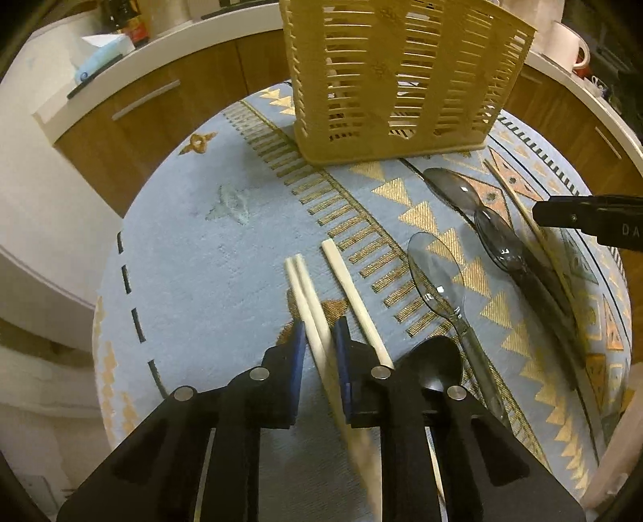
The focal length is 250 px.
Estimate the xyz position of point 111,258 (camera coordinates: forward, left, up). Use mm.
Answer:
(155, 180, 7)

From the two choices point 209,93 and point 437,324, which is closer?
point 437,324

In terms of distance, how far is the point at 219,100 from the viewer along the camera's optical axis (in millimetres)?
336

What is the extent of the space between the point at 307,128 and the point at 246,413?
163 mm

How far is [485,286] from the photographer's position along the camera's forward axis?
0.442 ft

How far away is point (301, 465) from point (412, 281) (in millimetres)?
123

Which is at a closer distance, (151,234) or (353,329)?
(353,329)

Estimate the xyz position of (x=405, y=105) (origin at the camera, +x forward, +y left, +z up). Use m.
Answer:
(0.136, -0.057, 0.110)

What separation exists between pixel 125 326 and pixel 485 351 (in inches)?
9.45

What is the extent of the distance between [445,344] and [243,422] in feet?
0.331

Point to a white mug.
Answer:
[567, 48]

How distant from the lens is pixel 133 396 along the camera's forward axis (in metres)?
0.113

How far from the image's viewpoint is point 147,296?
14.1 cm

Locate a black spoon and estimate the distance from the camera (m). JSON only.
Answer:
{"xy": [438, 361], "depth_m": 0.104}

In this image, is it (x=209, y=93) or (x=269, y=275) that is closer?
(x=269, y=275)

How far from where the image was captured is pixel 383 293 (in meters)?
0.137

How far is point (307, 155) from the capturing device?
0.173m

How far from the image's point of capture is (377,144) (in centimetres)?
16.4

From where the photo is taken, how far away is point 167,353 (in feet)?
0.414
